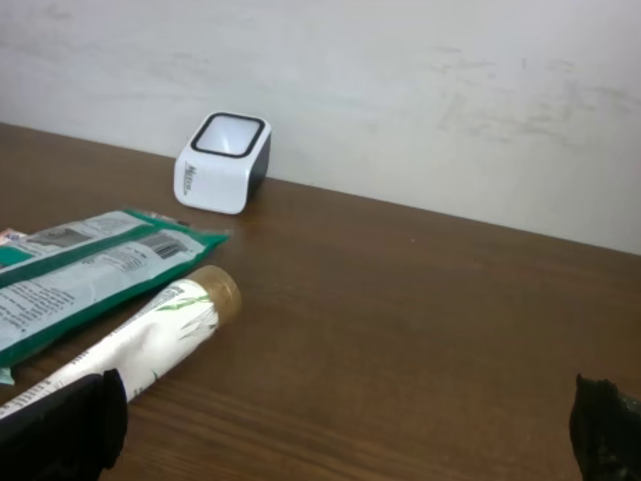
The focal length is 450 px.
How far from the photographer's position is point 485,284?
0.469 meters

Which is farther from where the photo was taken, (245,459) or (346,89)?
(346,89)

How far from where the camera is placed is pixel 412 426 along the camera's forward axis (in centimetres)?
30.0

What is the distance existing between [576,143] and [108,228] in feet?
1.729

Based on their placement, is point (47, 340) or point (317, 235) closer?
point (47, 340)

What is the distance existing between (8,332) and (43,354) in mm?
69

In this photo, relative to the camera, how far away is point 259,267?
1.469 ft

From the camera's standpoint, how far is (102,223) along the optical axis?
40.4 centimetres

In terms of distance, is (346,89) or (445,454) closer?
(445,454)

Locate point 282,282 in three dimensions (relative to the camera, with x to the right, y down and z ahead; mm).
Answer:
(-36, 40, 430)

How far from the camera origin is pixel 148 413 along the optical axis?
0.287 meters

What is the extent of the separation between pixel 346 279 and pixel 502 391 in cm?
17.5

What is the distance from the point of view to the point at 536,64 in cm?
50.6

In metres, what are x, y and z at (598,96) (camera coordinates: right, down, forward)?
(0.324, -0.168, 0.505)

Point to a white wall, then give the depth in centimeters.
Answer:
(452, 75), 53.4 centimeters

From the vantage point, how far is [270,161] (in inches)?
25.34

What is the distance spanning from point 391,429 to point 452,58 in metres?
0.426

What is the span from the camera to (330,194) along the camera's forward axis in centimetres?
62.8
